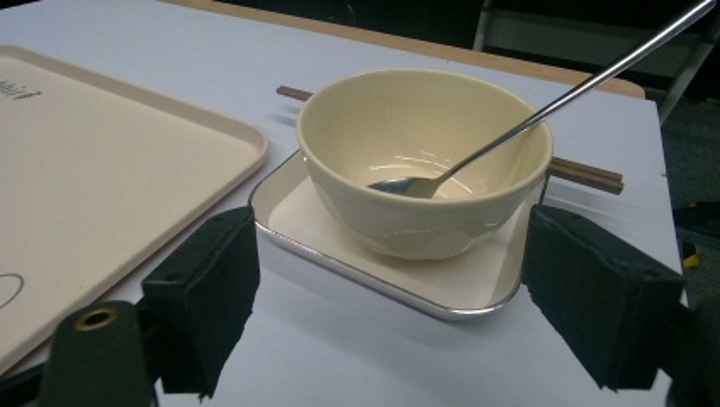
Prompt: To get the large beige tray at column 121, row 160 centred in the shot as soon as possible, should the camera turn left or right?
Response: left

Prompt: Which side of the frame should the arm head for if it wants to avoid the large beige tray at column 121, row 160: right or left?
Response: right

